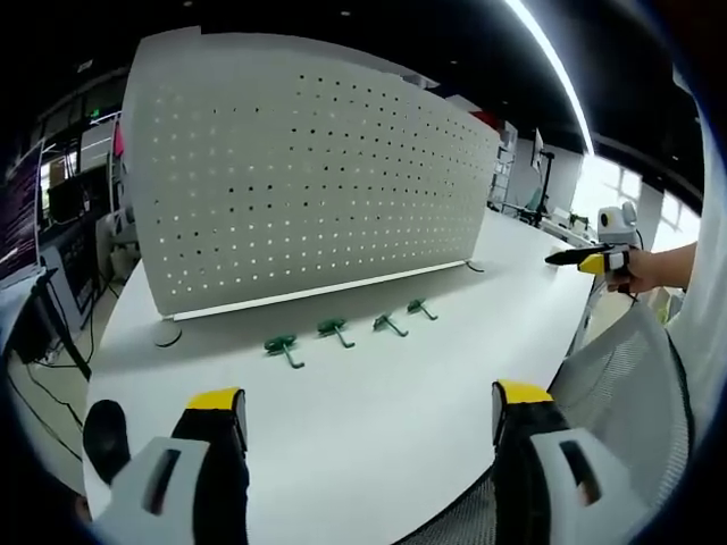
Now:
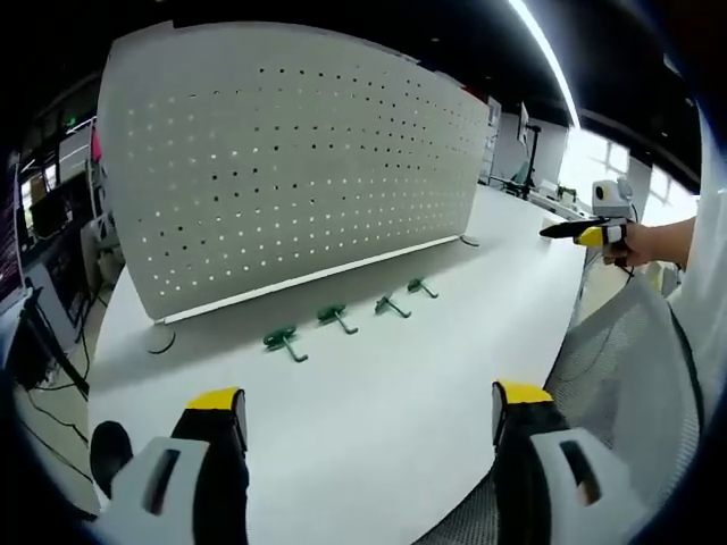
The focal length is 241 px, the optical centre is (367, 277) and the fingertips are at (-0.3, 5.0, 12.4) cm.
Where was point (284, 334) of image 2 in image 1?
[285, 342]
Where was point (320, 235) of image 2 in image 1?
[328, 252]
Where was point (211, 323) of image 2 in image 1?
[217, 324]
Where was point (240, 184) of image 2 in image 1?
[254, 198]
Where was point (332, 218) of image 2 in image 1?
[339, 237]
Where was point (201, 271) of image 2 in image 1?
[212, 276]
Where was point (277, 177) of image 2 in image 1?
[290, 194]
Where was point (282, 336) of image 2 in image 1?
[282, 343]
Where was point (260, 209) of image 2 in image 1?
[272, 223]
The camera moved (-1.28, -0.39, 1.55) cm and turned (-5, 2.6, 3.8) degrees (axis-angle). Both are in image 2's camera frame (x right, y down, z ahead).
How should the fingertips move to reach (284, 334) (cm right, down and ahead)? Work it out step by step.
In image 1: (285, 342)
Lens distortion: small
Corrected for the turn = (285, 342) rotated by (5, -2.6, -3.8) degrees = (278, 326)
Disparity in y = 326 - 334 = -8 px, too small to triangulate
Depth by eye ≈ 26.5 cm
Right of the camera ≈ -9.7 cm
Down from the camera ≈ 6.6 cm
Offset = (right, down, depth) - fingertips = (-9.7, 6.6, 26.5) - (-0.3, 5.0, 12.4) = (-9.4, 1.6, 14.1) cm
Between the fingers? no
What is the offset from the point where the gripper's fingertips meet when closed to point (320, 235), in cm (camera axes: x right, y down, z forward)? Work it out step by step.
In image 1: (328, 252)
Lens distortion: small
Corrected for the turn = (328, 252) rotated by (5, -2.6, -3.8) degrees = (314, 233)
Disparity in x = 314 - 320 = -6 px, too small to triangulate
Depth by eye ≈ 35.2 cm
Right of the camera ≈ -7.0 cm
Down from the camera ≈ -6.3 cm
Offset = (right, down, depth) - fingertips = (-7.0, -6.3, 35.2) - (-0.3, 5.0, 12.4) = (-6.7, -11.3, 22.8) cm
Between the fingers? no
